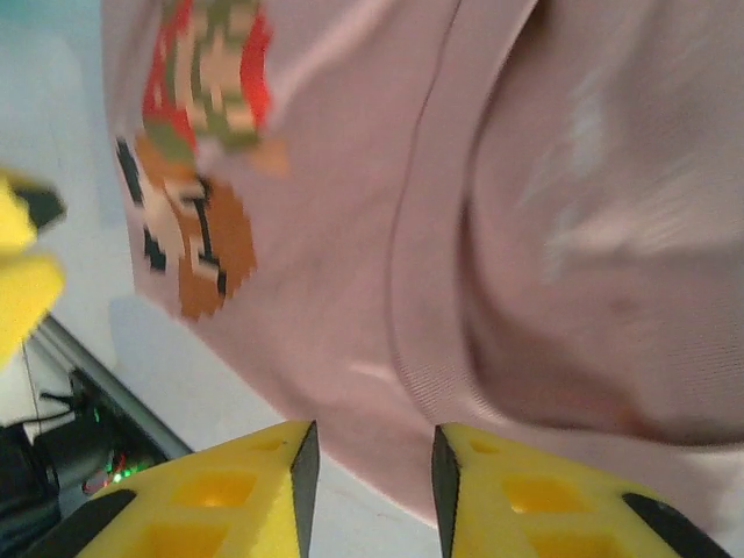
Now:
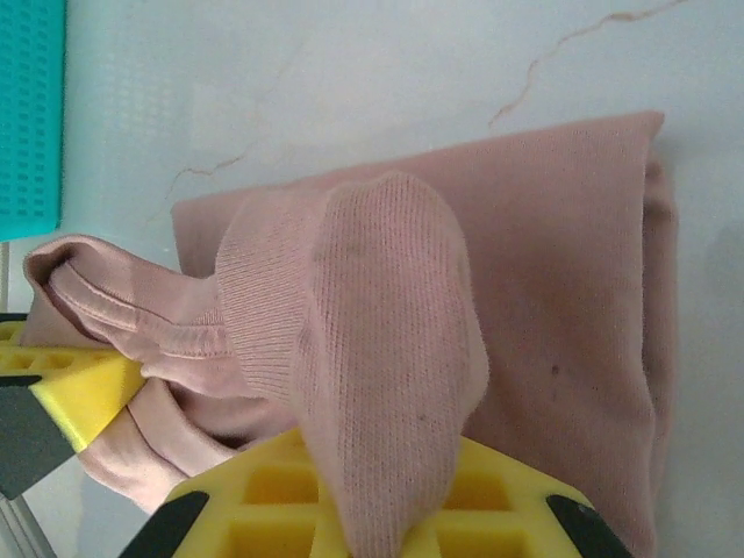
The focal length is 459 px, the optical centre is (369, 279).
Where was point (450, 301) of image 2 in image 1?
moved
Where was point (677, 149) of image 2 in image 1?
out of view
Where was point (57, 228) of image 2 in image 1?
out of view
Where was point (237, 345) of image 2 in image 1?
moved
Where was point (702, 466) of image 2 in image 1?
out of view
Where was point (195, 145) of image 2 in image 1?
out of view
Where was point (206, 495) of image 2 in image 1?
on the gripper
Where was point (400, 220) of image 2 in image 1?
moved
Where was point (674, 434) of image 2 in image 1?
out of view
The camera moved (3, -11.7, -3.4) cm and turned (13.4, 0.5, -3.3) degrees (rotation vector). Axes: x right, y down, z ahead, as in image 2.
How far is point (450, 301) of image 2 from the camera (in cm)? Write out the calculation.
In image 1: it moved, so can't triangulate
Depth by eye ≈ 5.6 cm
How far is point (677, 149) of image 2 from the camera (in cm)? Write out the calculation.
In image 1: out of view, so can't triangulate
Depth by eye ≈ 12.5 cm
